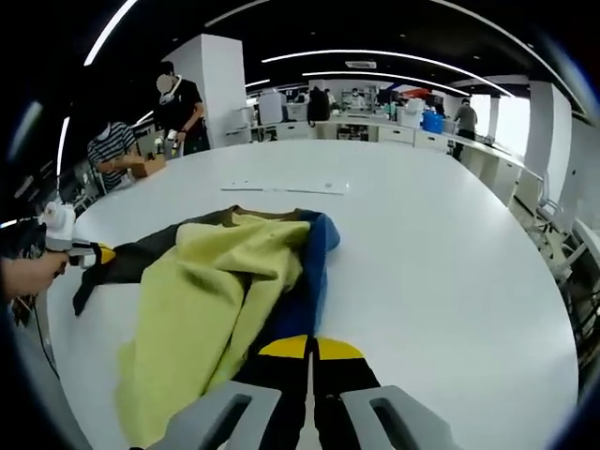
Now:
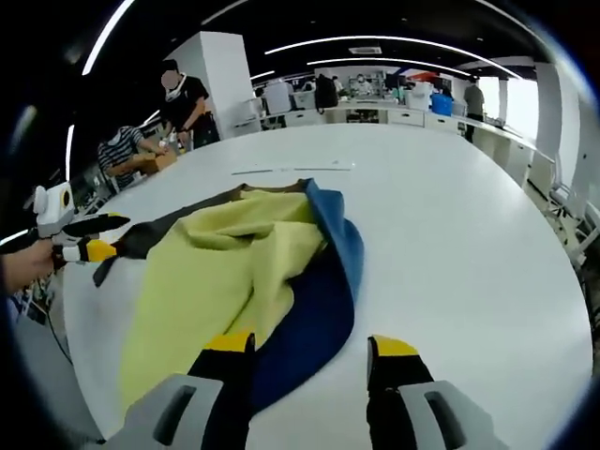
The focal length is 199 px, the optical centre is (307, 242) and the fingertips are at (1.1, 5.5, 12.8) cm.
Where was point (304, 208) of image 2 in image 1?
[300, 241]
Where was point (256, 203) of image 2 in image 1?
[251, 233]
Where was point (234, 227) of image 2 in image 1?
[227, 258]
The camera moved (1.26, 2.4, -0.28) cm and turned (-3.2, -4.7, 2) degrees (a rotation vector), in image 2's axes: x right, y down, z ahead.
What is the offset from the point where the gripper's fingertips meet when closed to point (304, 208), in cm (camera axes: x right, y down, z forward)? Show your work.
In image 1: (300, 241)
Lens distortion: small
Corrected for the turn = (300, 241) rotated by (3.2, 4.7, -2) degrees = (316, 230)
Parallax in y = 230 - 208 = 22 px
Pixels from centre = 230 - 242 = -12 px
Depth = (focal length × move down - pixels from centre × move ahead) / parallax = (199 × 2.4 - (-12) × (-0.28)) / 22 = (477.6 - 3.36) / 22 = 474.24 / 22 = 21.6 cm
Right of the camera = (x - centre x) × depth / focal length = (304 - 307) × 21.6 / 199 = -0.3 cm
Down from the camera = (y - centre y) × depth / focal length = (208 - 242) × 21.6 / 199 = -3.7 cm
From the fingertips = (right, down, depth) - fingertips = (-0.3, -3.7, 21.6) - (1.1, 5.5, 12.8) = (-1.4, -9.2, 8.8) cm
If I closed now, would that point be between the fingertips? no
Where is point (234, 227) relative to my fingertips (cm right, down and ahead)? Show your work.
In image 1: (227, 258)
Lens distortion: too large to triangulate
Estimated depth ≈ 22.6 cm
Right of the camera ≈ -8.7 cm
Down from the camera ≈ -1.8 cm
From the fingertips = (right, down, depth) - fingertips = (-8.7, -1.8, 22.6) - (1.1, 5.5, 12.8) = (-9.8, -7.3, 9.8) cm
If I closed now, would that point be between the fingertips? no
